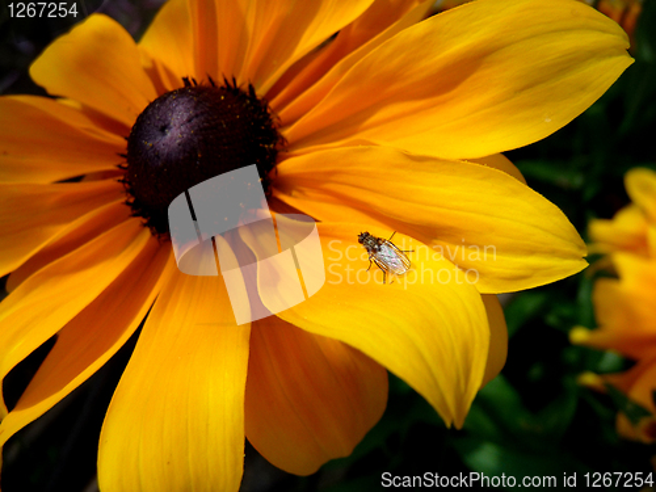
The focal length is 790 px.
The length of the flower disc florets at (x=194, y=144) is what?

around 2.1 centimeters

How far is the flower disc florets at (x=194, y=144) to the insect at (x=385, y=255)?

around 2.8 centimeters

